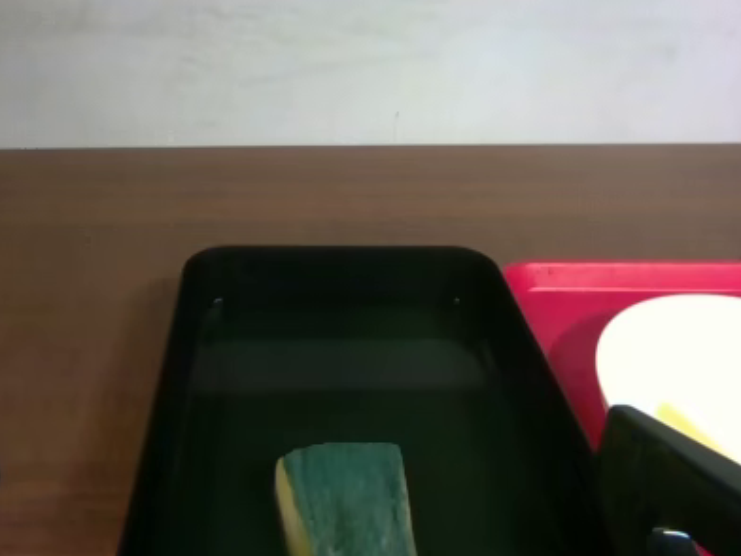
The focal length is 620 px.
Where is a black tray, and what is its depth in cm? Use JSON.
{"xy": [343, 345], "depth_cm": 36.5}
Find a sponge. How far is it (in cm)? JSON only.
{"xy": [339, 479], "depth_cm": 25.0}
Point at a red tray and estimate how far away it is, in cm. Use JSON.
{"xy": [573, 294], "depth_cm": 41.2}
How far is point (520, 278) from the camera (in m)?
0.414
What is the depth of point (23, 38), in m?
0.571
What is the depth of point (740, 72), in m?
0.619
